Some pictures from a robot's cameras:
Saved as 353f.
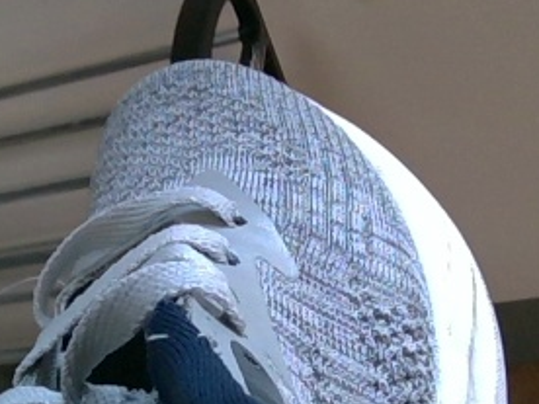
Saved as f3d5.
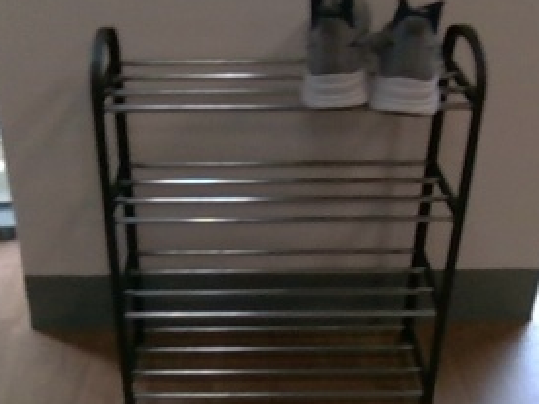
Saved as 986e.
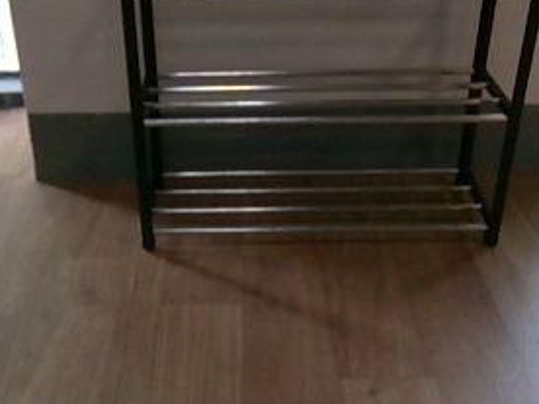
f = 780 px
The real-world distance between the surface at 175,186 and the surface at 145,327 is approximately 38.6 cm.
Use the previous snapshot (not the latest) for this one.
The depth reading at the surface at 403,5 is 108.6 cm.
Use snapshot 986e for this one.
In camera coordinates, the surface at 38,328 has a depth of 92.0 cm.
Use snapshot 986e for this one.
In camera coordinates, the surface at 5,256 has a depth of 107.6 cm.
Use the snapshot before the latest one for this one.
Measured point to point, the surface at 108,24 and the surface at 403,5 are 41.4 cm apart.
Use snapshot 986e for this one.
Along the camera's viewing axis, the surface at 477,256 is 107.6 cm out.
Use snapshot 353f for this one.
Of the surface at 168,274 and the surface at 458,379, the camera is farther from the surface at 458,379.
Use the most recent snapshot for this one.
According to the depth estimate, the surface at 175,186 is 126.8 cm from the camera.
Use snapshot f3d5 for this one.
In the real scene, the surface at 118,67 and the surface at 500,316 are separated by 78.4 cm, point to point.
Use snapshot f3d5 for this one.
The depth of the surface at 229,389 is 118.8 cm.
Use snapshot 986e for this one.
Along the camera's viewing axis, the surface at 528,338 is 90.8 cm out.
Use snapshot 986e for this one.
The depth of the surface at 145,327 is 92.5 cm.
